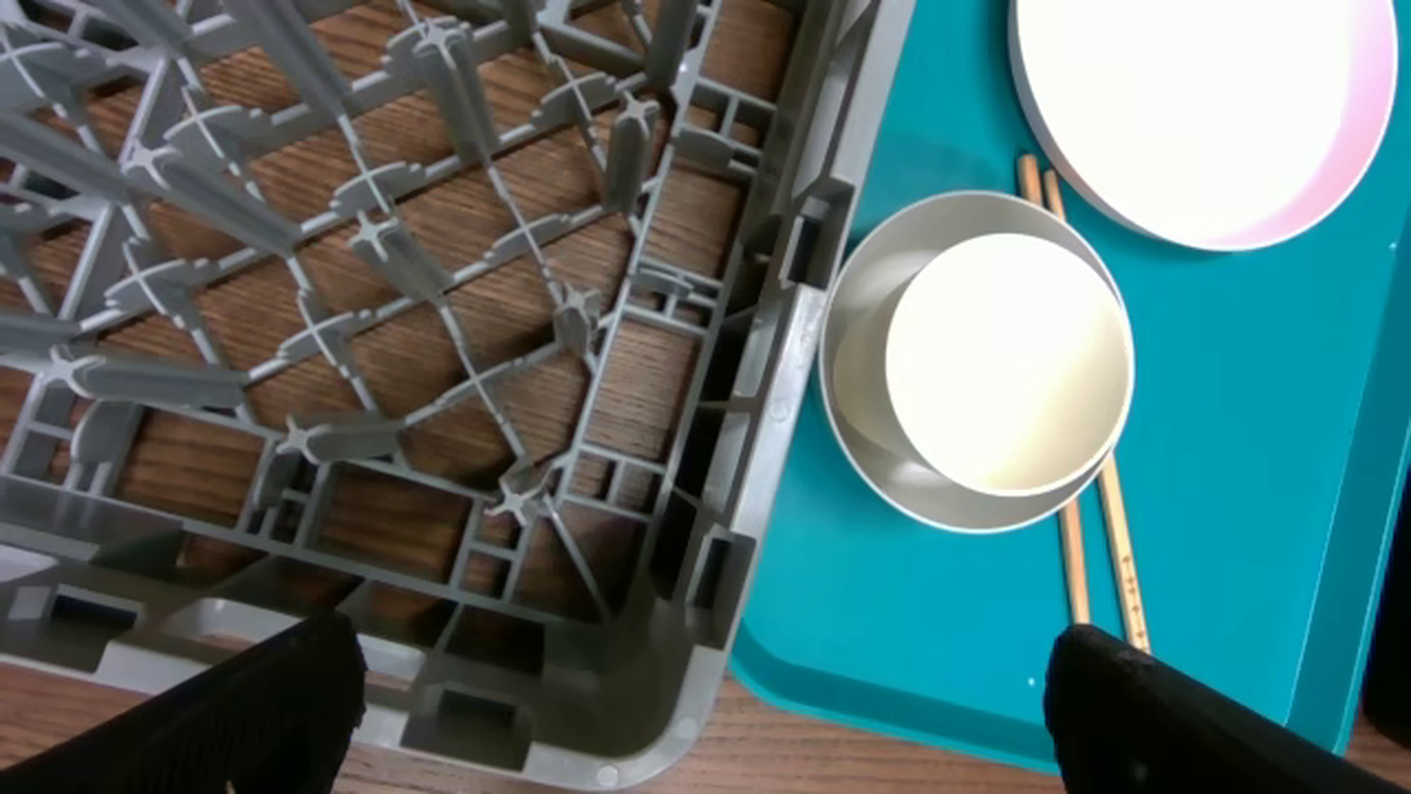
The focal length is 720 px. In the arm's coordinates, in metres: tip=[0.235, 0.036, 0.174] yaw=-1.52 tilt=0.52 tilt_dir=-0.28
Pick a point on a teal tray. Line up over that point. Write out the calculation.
Teal tray: pixel (905, 625)
Where the gripper would land: (620, 507)
Gap right in the picture ~ 0.117 m
Gap up in the picture ~ -0.051 m
Picture right, in the arm's axes = (cos(yaw), sin(yaw)) = (cos(-1.52), sin(-1.52)) = (0.051, -0.999)
Picture up, in the arm's axes = (-sin(yaw), cos(yaw)) = (0.999, 0.051)
Move = gap right * picture right + gap up * picture up = 0.117 * (0.051, -0.999) + (-0.051) * (0.999, 0.051) = (-0.045, -0.119) m
Target = tip + move = (0.235, 0.036) + (-0.045, -0.119) = (0.190, -0.083) m
Length of the move = sqrt((-0.045)**2 + (-0.119)**2) = 0.127 m
Lined up before moving (within 0.02 m)? 0.127 >= 0.02, so no
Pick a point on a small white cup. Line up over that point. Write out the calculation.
Small white cup: pixel (986, 360)
Where the gripper would land: (620, 507)
Gap right in the picture ~ 0.101 m
Gap up in the picture ~ 0.050 m
Picture right, in the arm's axes = (cos(yaw), sin(yaw)) = (cos(-1.52), sin(-1.52)) = (0.051, -0.999)
Picture up, in the arm's axes = (-sin(yaw), cos(yaw)) = (0.999, 0.051)
Move = gap right * picture right + gap up * picture up = 0.101 * (0.051, -0.999) + 0.050 * (0.999, 0.051) = (0.055, -0.098) m
Target = tip + move = (0.235, 0.036) + (0.055, -0.098) = (0.290, -0.062) m
Length of the move = sqrt(0.055**2 + (-0.098)**2) = 0.112 m
Lined up before moving (within 0.02 m)? 0.112 >= 0.02, so no
